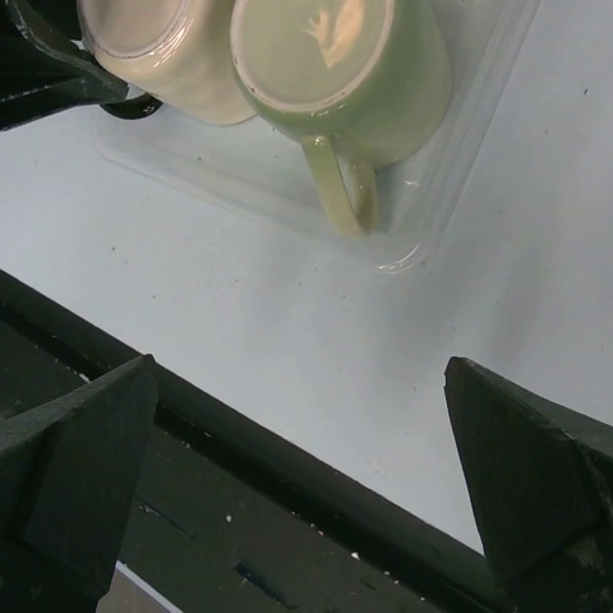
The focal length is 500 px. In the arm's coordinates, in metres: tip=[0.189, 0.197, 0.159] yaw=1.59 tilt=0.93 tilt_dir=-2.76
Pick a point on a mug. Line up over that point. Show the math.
Mug: at (348, 75)
Where the gripper would land: (415, 330)
Error right in the picture ≈ -0.004 m
Error up in the picture ≈ 0.106 m
Picture right, in the arm's axes = (cos(yaw), sin(yaw)) = (cos(1.59), sin(1.59)) = (-0.019, 1.000)
Picture up, in the arm's axes = (-sin(yaw), cos(yaw)) = (-1.000, -0.019)
Move = error right * picture right + error up * picture up = -0.004 * (-0.019, 1.000) + 0.106 * (-1.000, -0.019) = (-0.106, -0.006) m
Target = tip + move = (0.189, 0.197) + (-0.106, -0.006) = (0.083, 0.191) m
Length of the move = sqrt((-0.106)^2 + (-0.006)^2) = 0.106 m
Lined up already (within 0.02 m)? 0.106 >= 0.02, so no
